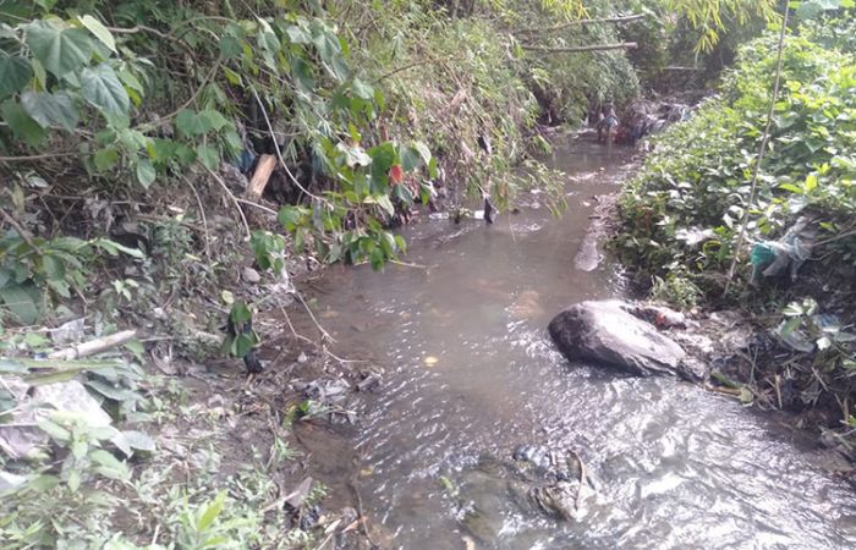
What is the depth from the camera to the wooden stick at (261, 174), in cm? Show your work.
Opposite edges: (271, 154), (250, 200)
Actual size parallel to the image plane ≈ 37.1 cm
Size in the image = √((271 - 250)² + (200 - 154)²) = 51 px
Focal length ≈ 580 px
Distance = focal length · actual size / size in the image = 580 · 37.1 / 51 = 421.9 cm
